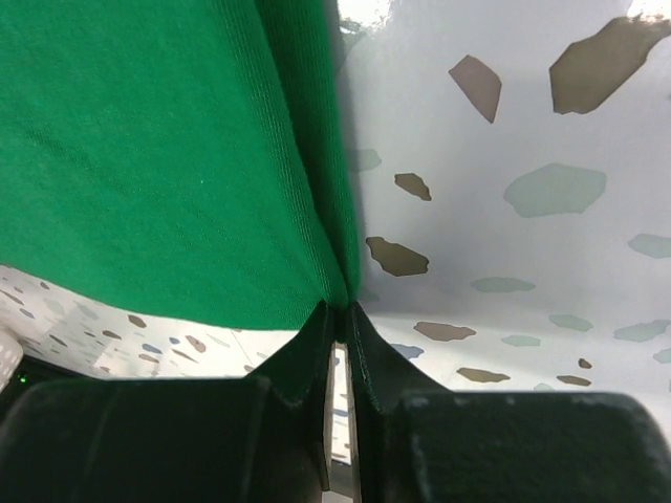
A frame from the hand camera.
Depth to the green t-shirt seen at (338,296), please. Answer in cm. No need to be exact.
About 13 centimeters.

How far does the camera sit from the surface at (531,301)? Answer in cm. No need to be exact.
About 12 centimeters.

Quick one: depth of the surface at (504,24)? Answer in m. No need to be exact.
About 0.07 meters.

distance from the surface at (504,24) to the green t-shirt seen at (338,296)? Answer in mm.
About 86 millimeters.

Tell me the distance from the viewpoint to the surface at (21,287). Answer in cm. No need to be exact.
About 27 centimeters.

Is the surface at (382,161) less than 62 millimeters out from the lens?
No.

